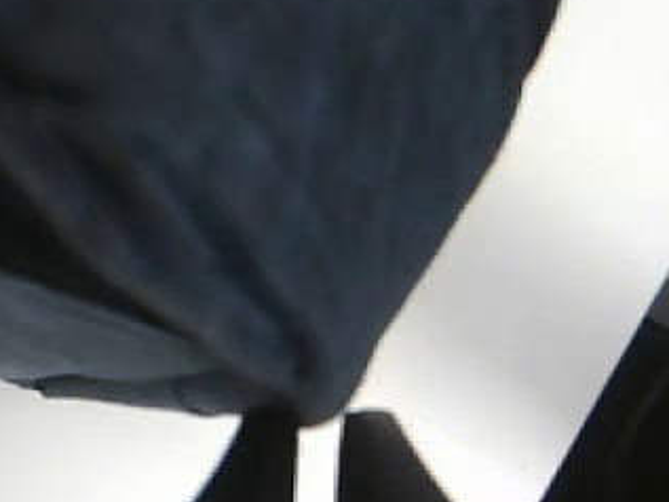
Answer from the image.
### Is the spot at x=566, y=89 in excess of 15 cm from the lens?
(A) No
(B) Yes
(B)

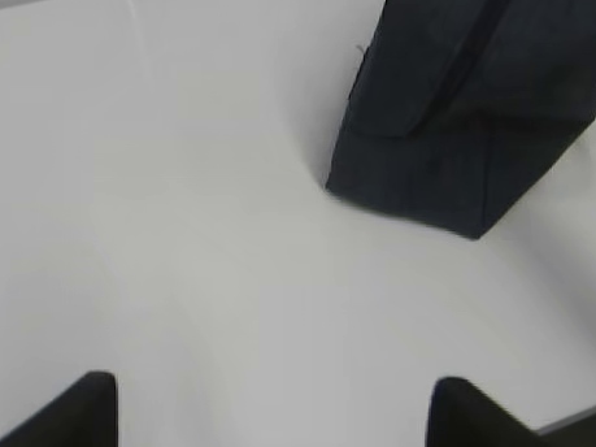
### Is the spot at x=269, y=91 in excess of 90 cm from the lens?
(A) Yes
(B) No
(B)

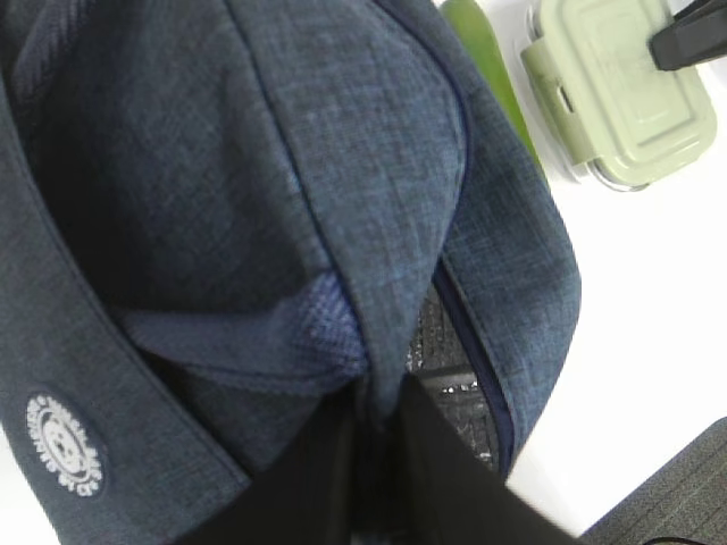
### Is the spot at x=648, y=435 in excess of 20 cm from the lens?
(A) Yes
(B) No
(A)

